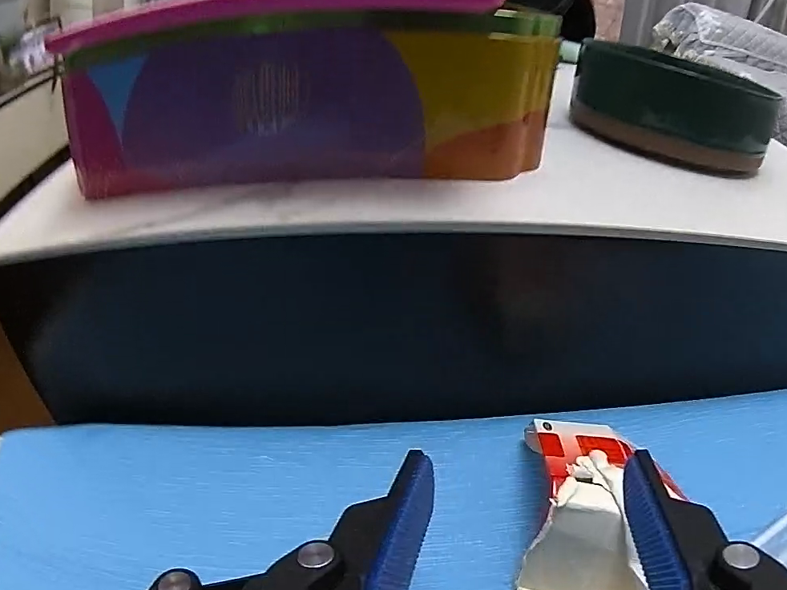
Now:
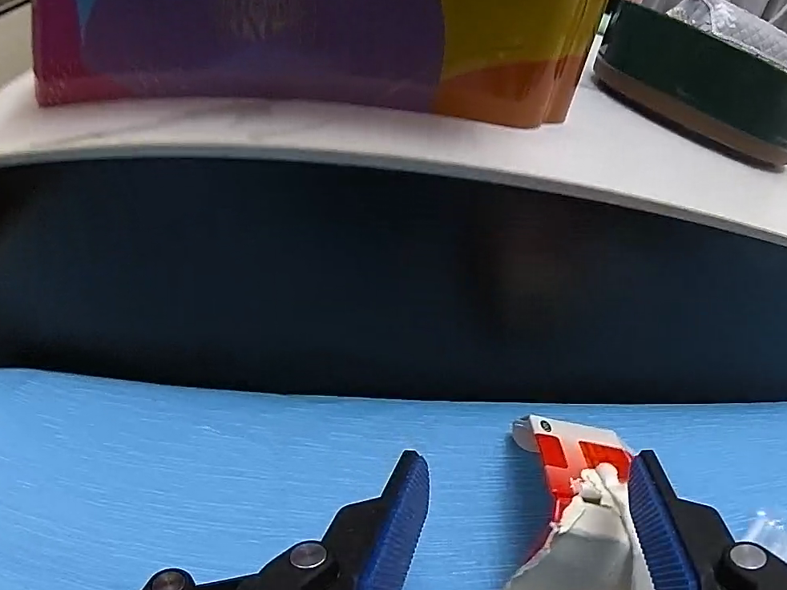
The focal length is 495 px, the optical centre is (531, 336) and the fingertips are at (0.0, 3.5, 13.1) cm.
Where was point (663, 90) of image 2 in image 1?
[630, 122]
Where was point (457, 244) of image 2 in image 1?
[456, 284]
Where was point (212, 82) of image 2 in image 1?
[238, 171]
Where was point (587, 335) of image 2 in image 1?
[582, 348]
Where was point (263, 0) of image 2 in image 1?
[270, 100]
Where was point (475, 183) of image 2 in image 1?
[463, 233]
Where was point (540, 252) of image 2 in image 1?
[531, 283]
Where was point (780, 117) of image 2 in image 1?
[744, 127]
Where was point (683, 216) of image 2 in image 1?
[655, 236]
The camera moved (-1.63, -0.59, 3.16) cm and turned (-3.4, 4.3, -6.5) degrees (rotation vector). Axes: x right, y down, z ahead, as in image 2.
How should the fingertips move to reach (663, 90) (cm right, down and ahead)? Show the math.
Match in image 1: (630, 122)
Lens distortion: too large to triangulate
Depth by eye ≈ 23.0 cm
Right of the camera ≈ 6.9 cm
Down from the camera ≈ -12.9 cm
Offset = (right, down, depth) - fingertips = (6.9, -12.9, 23.0) - (0.0, 3.5, 13.1) = (6.9, -16.4, 9.9) cm
Would closing now pinch that exact spot? no
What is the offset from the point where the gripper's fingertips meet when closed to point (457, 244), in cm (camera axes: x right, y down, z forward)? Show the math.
Match in image 1: (456, 284)
Lens distortion: small
Without the rotation = (456, 284) rotated by (3.4, -4.3, 6.5) degrees = (425, 243)
Shift in x = 425 - 457 = -32 px
Pixels from centre = 425 - 531 = -106 px
Depth = (focal length · move right - pixels from centre · move ahead) / shift = (495 · (-1.63) - (-106) · 3.16) / (-32) = (-806.85 - (-334.96)) / (-32) = -471.89 / (-32) = 14.7 cm
Right of the camera = (x - centre x) · depth / focal length = (457 - 531) · 14.7 / 495 = -2.2 cm
Down from the camera = (y - centre y) · depth / focal length = (244 - 336) · 14.7 / 495 = -2.7 cm
Offset = (right, down, depth) - fingertips = (-2.2, -2.7, 14.7) - (0.0, 3.5, 13.1) = (-2.2, -6.2, 1.6) cm
Would closing now pinch that exact spot? no
